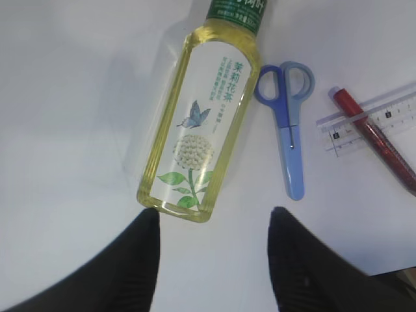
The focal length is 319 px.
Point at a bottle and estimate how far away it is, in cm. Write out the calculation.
Location: (203, 124)
Opposite edges: (167, 90), (243, 116)
Size in the image = sqrt((243 - 167)^2 + (116 - 90)^2) = 80 px
Physical size ≈ 5.8 cm
Distance = focal length * physical size / size in the image = 319 * 5.8 / 80 = 23.1 cm
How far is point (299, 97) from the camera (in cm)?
28.4
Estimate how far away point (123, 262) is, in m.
0.081
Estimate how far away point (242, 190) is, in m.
0.293
